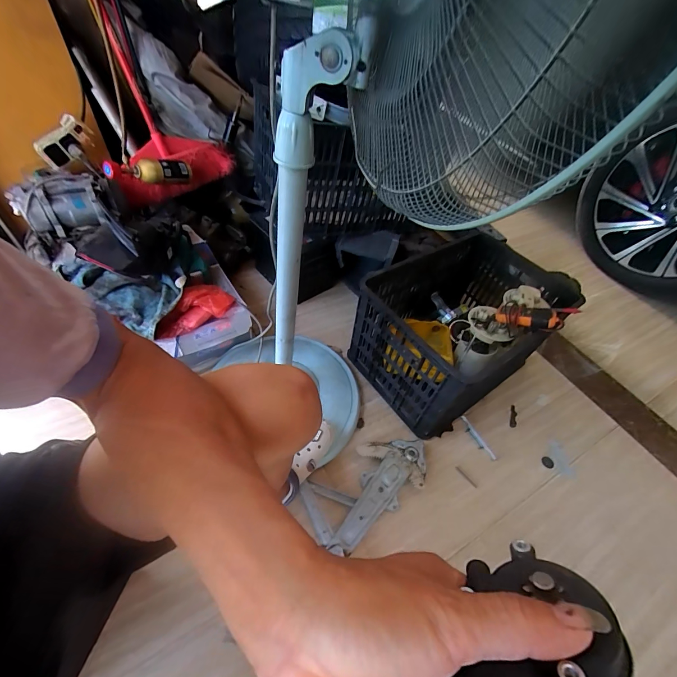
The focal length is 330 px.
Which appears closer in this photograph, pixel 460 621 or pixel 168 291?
pixel 460 621

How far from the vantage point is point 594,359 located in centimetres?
102.3

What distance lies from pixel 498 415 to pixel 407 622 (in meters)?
0.82

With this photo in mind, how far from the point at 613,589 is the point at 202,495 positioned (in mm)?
847

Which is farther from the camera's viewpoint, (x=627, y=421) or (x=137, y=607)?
(x=627, y=421)

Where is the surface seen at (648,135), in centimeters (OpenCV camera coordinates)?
(106.9, -70.1, 112.5)

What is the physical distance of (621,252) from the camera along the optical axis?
126.2 centimetres

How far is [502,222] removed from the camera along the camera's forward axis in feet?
4.91

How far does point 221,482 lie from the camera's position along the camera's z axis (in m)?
0.19

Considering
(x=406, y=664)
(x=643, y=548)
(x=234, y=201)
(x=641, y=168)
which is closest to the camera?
(x=406, y=664)

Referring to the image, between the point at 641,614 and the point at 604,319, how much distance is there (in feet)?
2.91

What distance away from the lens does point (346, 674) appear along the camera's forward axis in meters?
0.13

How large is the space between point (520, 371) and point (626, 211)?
2.849 ft

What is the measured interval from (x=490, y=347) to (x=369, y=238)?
17.23 inches

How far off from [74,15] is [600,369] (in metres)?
1.68

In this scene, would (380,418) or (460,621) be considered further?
(380,418)

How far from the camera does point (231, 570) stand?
16.3 cm

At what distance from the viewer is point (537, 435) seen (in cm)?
83.0

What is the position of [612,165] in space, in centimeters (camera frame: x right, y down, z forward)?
(104.7, -65.9, 124.7)

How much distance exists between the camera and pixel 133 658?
1.676ft

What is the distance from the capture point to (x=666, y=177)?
46.87 inches

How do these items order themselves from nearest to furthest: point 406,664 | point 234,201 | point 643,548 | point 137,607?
point 406,664
point 137,607
point 643,548
point 234,201

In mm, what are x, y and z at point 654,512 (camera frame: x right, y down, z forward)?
(703, 387, 727)
